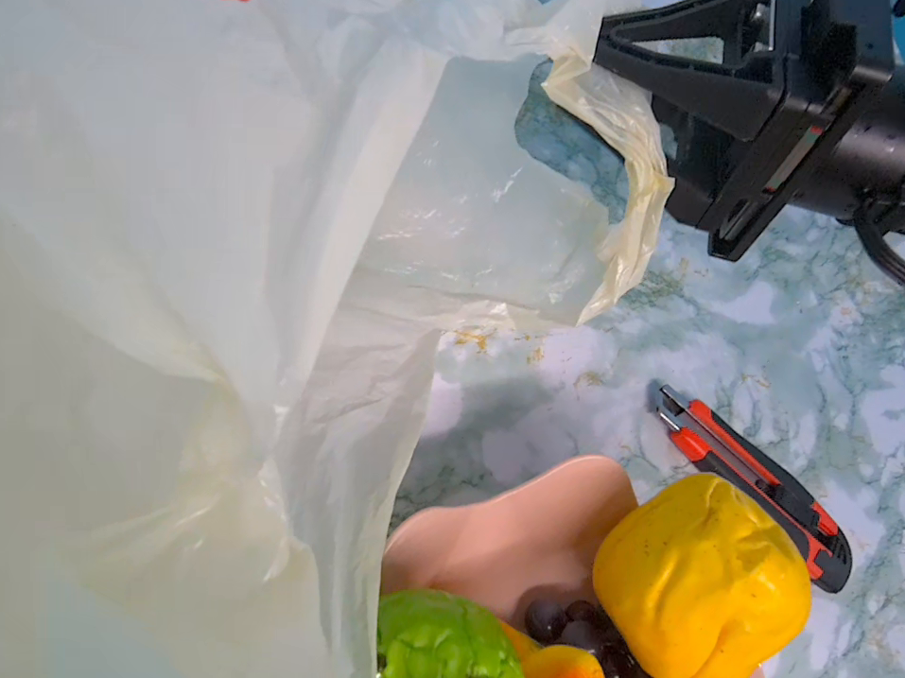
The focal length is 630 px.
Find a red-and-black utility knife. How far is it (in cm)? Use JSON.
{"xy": [718, 450], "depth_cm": 38.3}
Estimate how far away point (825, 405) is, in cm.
44.9
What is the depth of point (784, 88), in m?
0.225
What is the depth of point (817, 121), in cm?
22.9
